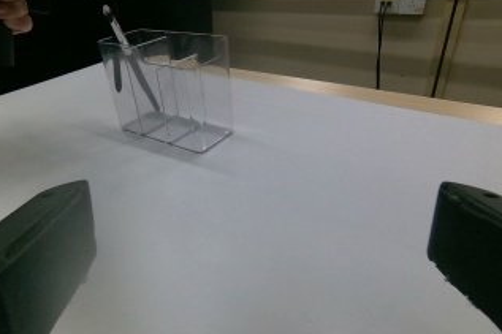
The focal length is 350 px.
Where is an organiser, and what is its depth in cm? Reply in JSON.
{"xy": [167, 70], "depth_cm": 30.7}
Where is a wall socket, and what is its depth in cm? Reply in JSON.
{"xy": [406, 3], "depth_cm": 122.6}
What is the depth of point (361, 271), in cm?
20.5
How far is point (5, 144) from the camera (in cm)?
39.3
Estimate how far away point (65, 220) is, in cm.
7.2
